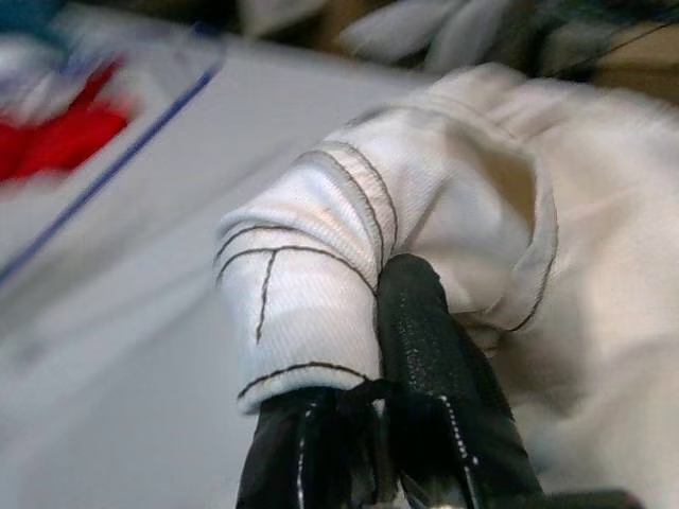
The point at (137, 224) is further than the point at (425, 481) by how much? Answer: That's about 29.3 cm.
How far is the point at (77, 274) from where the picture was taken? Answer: I'd estimate 31.0 cm.
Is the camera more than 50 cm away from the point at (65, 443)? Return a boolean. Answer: False
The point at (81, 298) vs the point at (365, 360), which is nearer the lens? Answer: The closer one is the point at (365, 360).
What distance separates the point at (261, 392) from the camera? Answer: Looks like 6.1 cm.
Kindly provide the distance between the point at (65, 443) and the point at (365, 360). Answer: It's about 23.2 cm.
